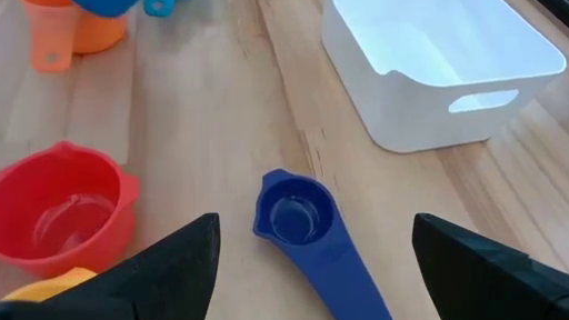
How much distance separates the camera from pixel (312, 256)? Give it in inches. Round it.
The depth is 9 in.

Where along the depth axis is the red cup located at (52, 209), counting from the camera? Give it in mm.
I'd estimate 241 mm.

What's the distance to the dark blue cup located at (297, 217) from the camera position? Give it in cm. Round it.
It's about 25 cm away.

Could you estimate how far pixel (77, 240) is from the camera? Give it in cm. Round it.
The camera is 23 cm from pixel (77, 240).

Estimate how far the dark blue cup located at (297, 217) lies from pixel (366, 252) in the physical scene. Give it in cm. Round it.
Close to 5 cm.

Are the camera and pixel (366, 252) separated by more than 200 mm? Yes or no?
yes

